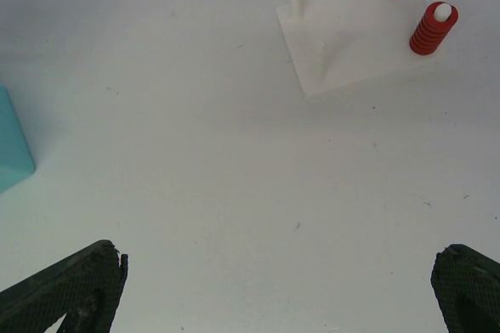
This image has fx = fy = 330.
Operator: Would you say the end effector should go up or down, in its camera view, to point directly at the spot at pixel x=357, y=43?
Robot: Up
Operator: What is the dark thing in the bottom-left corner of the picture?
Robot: A gripper finger
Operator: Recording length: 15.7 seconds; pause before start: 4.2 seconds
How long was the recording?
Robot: 15.7 seconds
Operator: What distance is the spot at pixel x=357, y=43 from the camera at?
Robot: Approx. 37.1 cm
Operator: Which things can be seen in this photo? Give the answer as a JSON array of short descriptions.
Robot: ["red ribbed object with a white tip", "thin white sheet", "teal object", "two dark gripper fingers", "white surface"]
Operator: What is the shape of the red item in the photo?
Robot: It is a ribbed cylinder.
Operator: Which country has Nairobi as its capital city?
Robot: Kenya
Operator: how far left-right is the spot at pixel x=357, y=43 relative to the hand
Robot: 9.3 cm right
